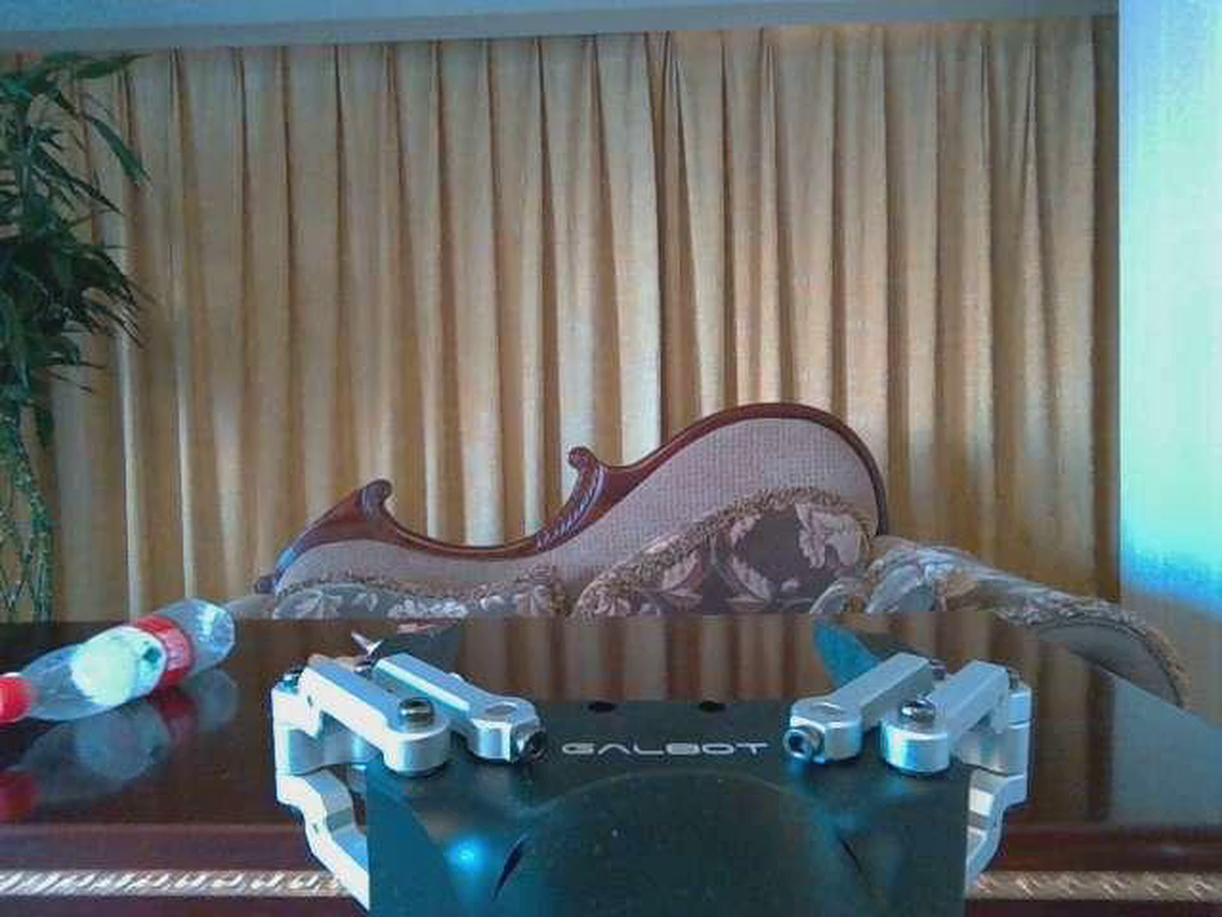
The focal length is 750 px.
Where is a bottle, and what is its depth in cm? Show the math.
Position in the image: (138, 658)
Edge pixels: (101, 632), (128, 699)
Size in the image = √((128 − 101)² + (699 − 632)²) = 72 px
True size ≈ 5.8 cm
Distance = focal length × true size / size in the image = 750 × 5.8 / 72 = 60.4 cm
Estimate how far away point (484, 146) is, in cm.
253.3
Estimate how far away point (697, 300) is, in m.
2.554
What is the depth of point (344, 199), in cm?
255.0
